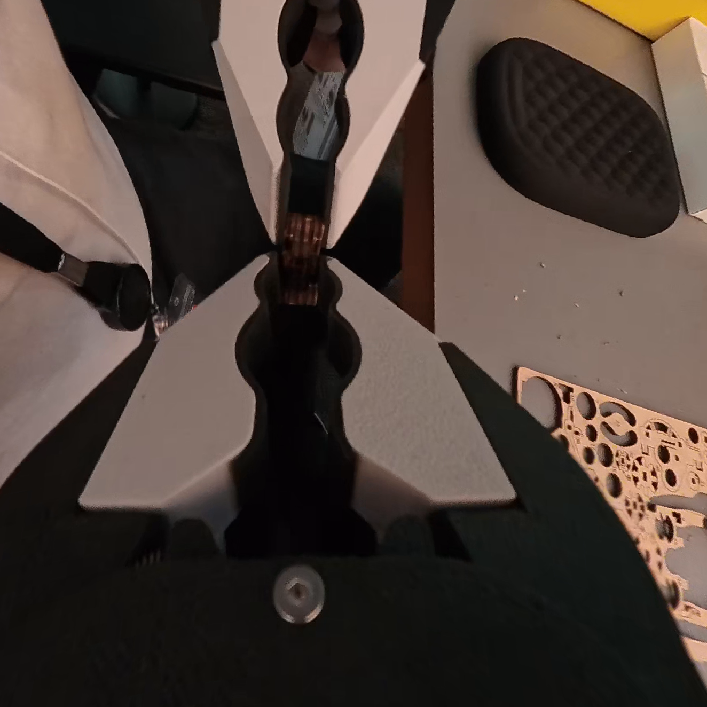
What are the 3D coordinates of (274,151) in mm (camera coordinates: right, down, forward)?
(-25, -63, 122)

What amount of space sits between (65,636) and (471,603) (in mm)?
45

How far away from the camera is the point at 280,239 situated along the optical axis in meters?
0.135

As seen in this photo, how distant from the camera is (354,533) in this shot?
210 millimetres

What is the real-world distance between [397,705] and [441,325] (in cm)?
20.4

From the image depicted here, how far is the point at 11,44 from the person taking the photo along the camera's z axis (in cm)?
13.4

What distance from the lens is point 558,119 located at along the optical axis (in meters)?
0.291

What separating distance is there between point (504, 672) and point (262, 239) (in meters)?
0.323

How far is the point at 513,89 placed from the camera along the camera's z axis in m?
0.275

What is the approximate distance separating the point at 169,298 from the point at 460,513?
250 millimetres

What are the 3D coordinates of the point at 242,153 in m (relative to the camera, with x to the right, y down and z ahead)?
(-0.036, -0.065, 0.128)

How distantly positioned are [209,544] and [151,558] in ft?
0.033

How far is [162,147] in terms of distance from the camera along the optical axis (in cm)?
31.0

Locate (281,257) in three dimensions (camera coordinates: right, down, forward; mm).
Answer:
(-24, -33, 136)

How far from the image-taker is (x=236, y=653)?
0.162ft

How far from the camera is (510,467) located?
0.075m

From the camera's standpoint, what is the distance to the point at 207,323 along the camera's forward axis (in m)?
0.097

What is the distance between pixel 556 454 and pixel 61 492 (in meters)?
0.078
